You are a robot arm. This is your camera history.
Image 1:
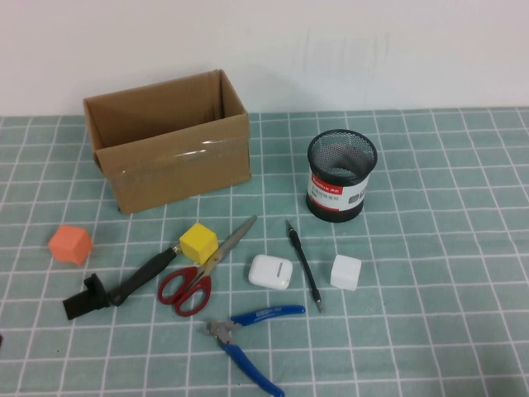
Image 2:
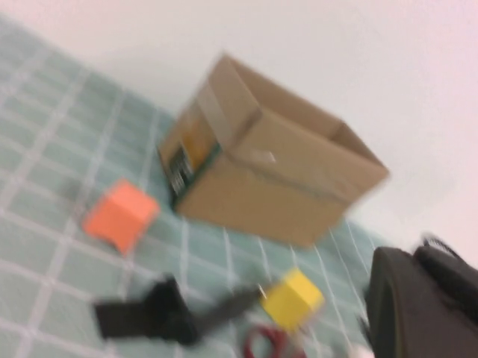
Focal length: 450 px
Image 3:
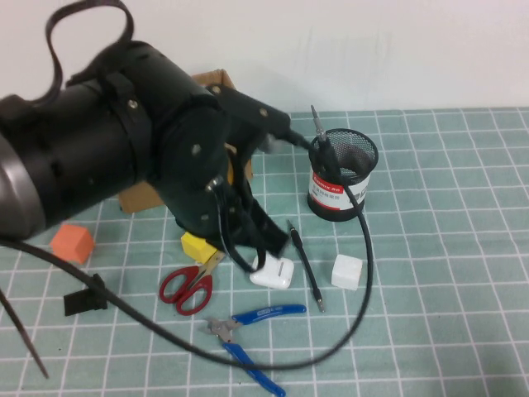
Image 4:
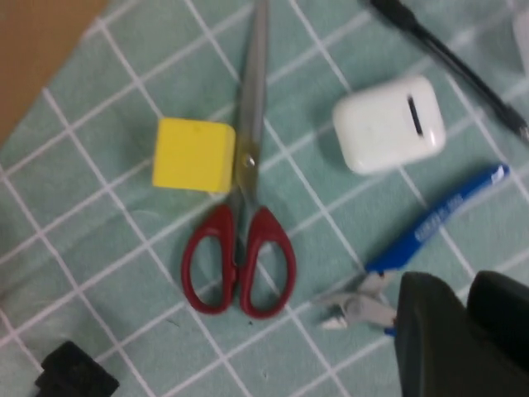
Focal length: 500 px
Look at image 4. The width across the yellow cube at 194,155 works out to 39 millimetres.
